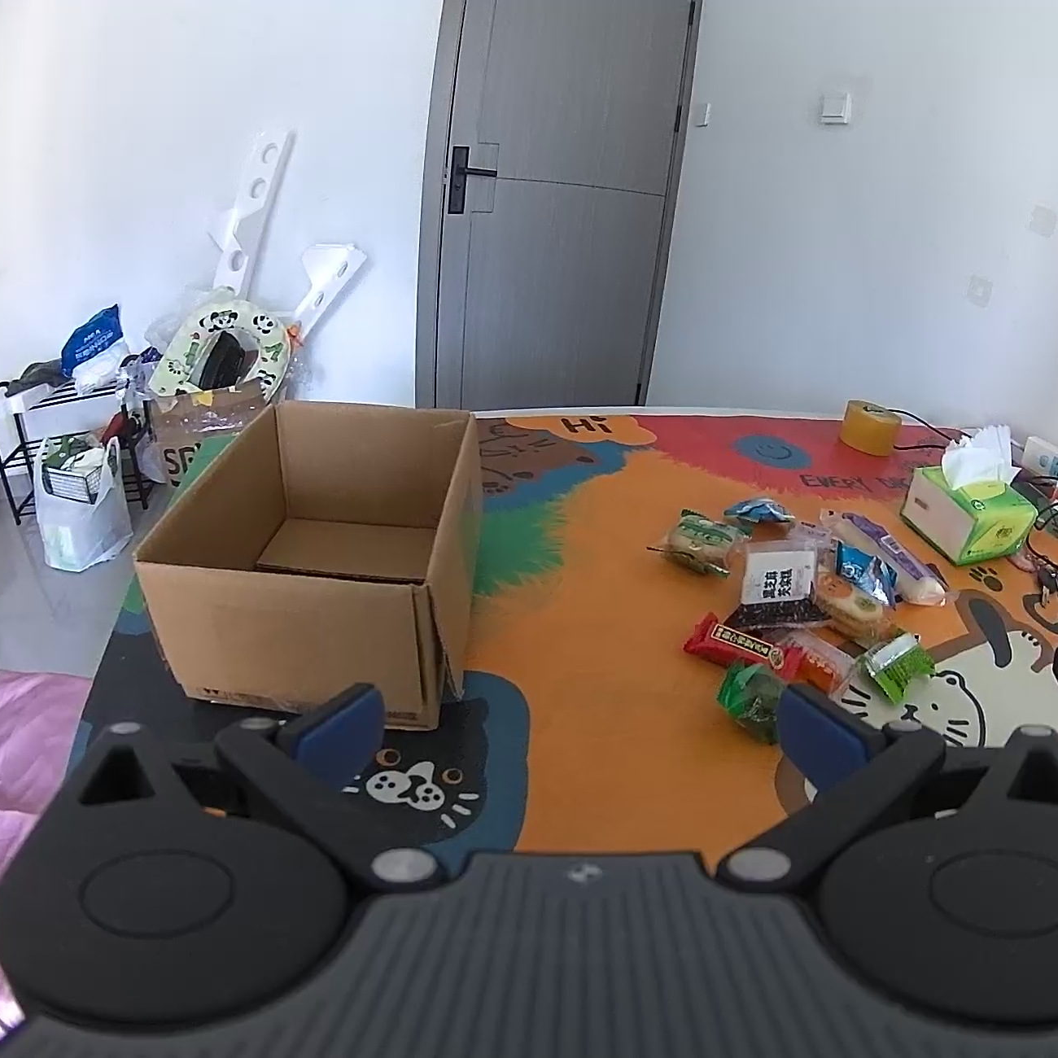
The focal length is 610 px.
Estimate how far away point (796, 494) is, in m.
0.588
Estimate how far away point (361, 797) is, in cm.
26.0
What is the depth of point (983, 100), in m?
0.702
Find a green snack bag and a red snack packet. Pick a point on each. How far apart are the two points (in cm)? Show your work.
Green snack bag: pixel (749, 692), depth ≈ 30.3 cm
Red snack packet: pixel (713, 640), depth ≈ 36.2 cm
Gap in the image plane ≈ 2.0 cm
Depth gap = 36.2 - 30.3 = 5.9 cm
Straight-line distance = √(gap in the image plane² + depth gap²) = √(2.0² + 5.9²) = 6.2 cm
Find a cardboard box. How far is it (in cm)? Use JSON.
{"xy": [288, 556], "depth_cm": 39.0}
